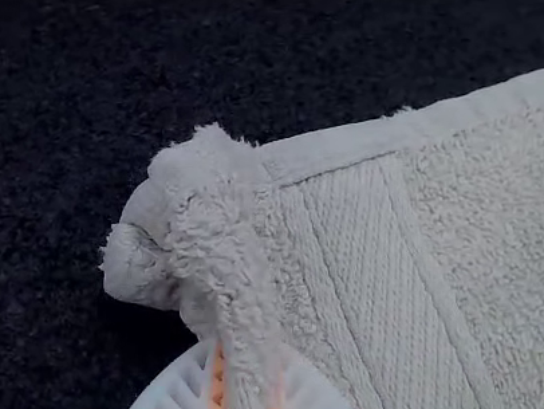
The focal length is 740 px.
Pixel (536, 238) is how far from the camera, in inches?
about 5.7 in
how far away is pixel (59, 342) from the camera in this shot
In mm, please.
about 114 mm
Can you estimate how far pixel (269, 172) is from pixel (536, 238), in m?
about 0.058 m
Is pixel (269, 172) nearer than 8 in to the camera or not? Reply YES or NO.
YES
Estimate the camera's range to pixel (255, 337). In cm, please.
about 12.0 cm
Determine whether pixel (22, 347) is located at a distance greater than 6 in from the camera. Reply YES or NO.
NO
